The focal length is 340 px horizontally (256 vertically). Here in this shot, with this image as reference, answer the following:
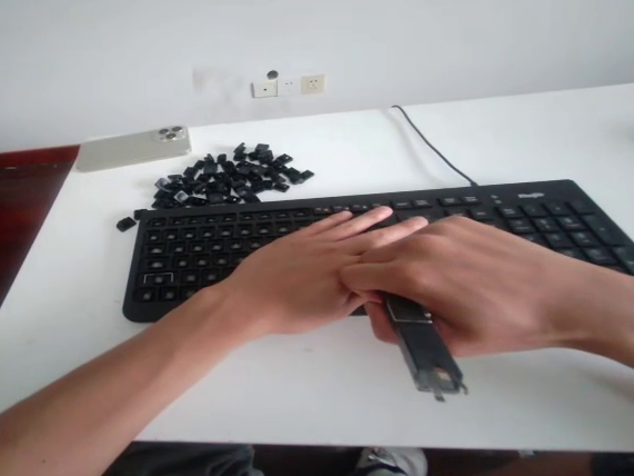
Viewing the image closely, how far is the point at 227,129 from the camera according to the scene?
1.465 ft

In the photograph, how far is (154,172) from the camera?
15.47 inches

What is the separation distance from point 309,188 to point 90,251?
0.257 meters

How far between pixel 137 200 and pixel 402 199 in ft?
0.951

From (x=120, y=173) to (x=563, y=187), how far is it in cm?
47.7

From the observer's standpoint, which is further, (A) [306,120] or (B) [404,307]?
(A) [306,120]

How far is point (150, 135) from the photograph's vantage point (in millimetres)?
431

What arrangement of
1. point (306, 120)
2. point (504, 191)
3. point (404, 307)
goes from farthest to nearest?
point (306, 120) > point (504, 191) > point (404, 307)

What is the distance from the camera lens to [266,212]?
0.349m

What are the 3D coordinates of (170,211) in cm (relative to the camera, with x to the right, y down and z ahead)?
(-15.4, -3.5, 34.2)

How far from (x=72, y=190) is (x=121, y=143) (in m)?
0.114

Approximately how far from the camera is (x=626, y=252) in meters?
0.348

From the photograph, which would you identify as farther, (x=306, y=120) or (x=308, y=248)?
(x=306, y=120)

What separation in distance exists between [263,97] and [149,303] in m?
1.160

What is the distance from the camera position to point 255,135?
439 millimetres

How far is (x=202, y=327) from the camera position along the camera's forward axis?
24.0 cm

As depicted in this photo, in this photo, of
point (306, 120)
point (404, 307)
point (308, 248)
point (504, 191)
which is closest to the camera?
point (404, 307)

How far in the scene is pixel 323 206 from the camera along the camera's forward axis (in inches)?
13.92

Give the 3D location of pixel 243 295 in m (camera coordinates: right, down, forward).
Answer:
(-0.054, 0.054, 0.255)

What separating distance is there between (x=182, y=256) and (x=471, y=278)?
0.232 m

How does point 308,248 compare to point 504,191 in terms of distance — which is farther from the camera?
point 504,191

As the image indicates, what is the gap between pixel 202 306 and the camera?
250mm

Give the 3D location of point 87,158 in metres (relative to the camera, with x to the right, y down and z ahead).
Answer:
(-0.314, -0.140, 0.401)
